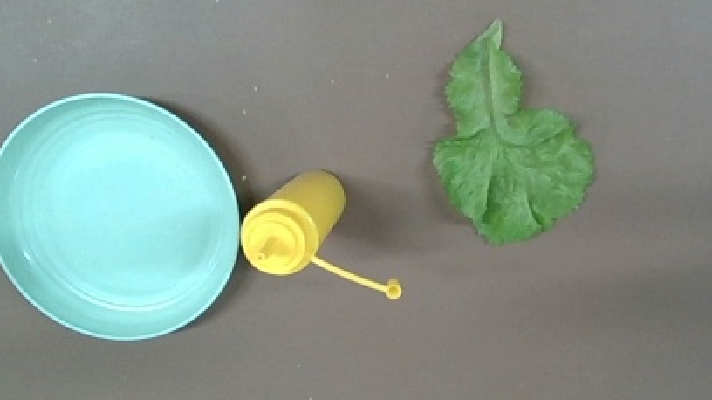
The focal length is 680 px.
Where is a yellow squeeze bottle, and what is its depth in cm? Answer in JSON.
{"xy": [285, 229], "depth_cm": 39.8}
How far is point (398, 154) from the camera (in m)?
0.543
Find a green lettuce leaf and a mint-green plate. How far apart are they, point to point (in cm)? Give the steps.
Green lettuce leaf: at (515, 168), depth ≈ 53.5 cm
Mint-green plate: at (110, 205), depth ≈ 54.4 cm
Gap in the image plane ≈ 32.7 cm
Depth gap = 54.4 − 53.5 = 0.9 cm
Straight-line distance = √(gap in the image plane² + depth gap²) = √(32.7² + 0.9²) = 32.7 cm
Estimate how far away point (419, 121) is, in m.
0.538
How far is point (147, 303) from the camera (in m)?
0.556
